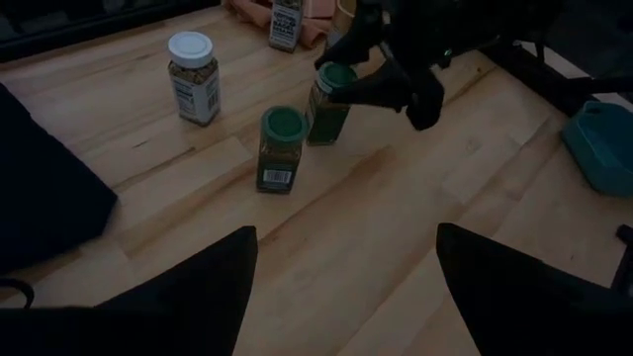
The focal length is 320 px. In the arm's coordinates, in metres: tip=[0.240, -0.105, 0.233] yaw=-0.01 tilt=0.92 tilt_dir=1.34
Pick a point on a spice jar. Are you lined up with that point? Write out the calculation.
Spice jar: at (194, 74)
Where the gripper would land if lowered straight down: (261, 326)
Error right in the picture ~ -0.103 m
Error up in the picture ~ 0.240 m
Picture right, in the arm's axes = (cos(yaw), sin(yaw)) = (cos(-0.01), sin(-0.01)) = (1.000, -0.010)
Picture up, in the arm's axes = (-sin(yaw), cos(yaw)) = (0.010, 1.000)
Move = error right * picture right + error up * picture up = -0.103 * (1.000, -0.010) + 0.240 * (0.010, 1.000) = (-0.101, 0.241) m
New position = tip + move = (0.240, -0.105) + (-0.101, 0.241) = (0.139, 0.136) m
Distance to move = sqrt((-0.101)**2 + 0.241**2) = 0.261 m
Lined up (within 0.02 m)? 0.261 >= 0.02, so no
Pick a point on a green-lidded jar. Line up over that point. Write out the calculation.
Green-lidded jar: at (284, 124)
Where the gripper would land if lowered straight down: (261, 326)
Error right in the picture ~ -0.006 m (as if seen from straight overhead; perspective puts the point's pixel right of the landing spot)
Error up in the picture ~ 0.169 m
Picture right, in the arm's axes = (cos(yaw), sin(yaw)) = (cos(-0.01), sin(-0.01)) = (1.000, -0.010)
Picture up, in the arm's axes = (-sin(yaw), cos(yaw)) = (0.010, 1.000)
Move = error right * picture right + error up * picture up = -0.006 * (1.000, -0.010) + 0.169 * (0.010, 1.000) = (-0.004, 0.169) m
New position = tip + move = (0.240, -0.105) + (-0.004, 0.169) = (0.236, 0.064) m
Distance to move = sqrt((-0.004)**2 + 0.169**2) = 0.169 m
Lined up before the move (within 0.02 m)? 0.169 >= 0.02, so no
